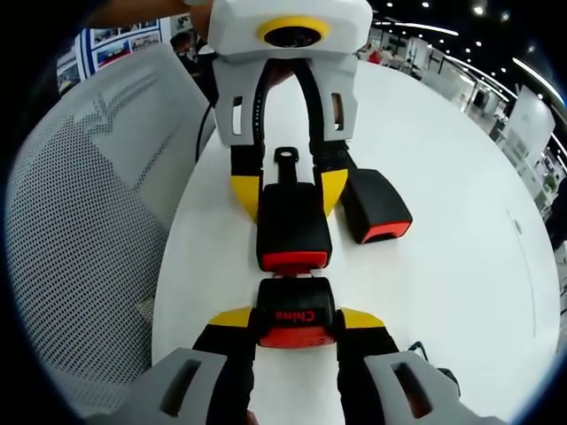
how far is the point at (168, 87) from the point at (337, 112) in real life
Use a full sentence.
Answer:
In the real scene, the point at (337, 112) and the point at (168, 87) are separated by 25.4 cm, point to point.
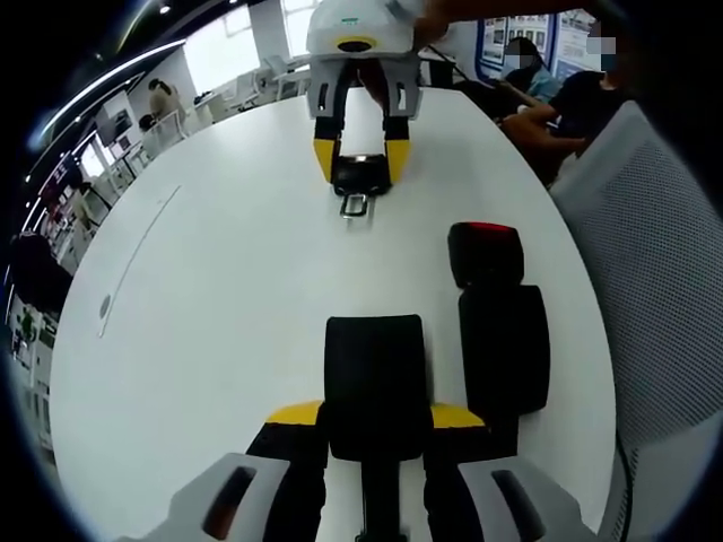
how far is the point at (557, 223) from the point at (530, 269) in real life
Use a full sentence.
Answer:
In the real scene, the point at (530, 269) and the point at (557, 223) are separated by 8.8 cm, point to point.
